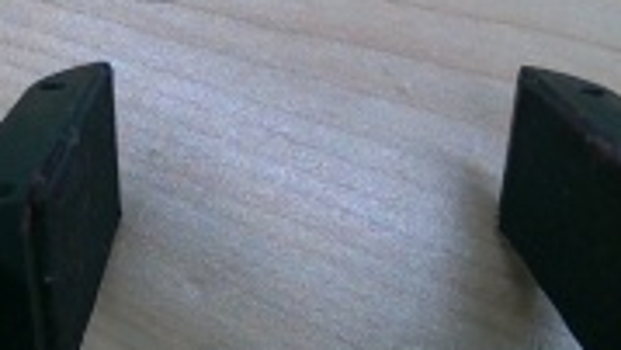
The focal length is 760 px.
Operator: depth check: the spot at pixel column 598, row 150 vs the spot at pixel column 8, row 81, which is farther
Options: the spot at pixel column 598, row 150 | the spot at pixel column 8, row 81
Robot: the spot at pixel column 8, row 81
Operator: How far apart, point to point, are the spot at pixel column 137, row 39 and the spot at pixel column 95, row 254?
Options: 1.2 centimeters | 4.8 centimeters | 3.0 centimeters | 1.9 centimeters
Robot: 4.8 centimeters
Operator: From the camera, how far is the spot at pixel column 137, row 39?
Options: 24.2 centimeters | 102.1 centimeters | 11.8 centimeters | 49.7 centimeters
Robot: 11.8 centimeters
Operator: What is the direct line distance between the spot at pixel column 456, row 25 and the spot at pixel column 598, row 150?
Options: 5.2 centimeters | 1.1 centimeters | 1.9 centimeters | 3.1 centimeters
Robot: 5.2 centimeters
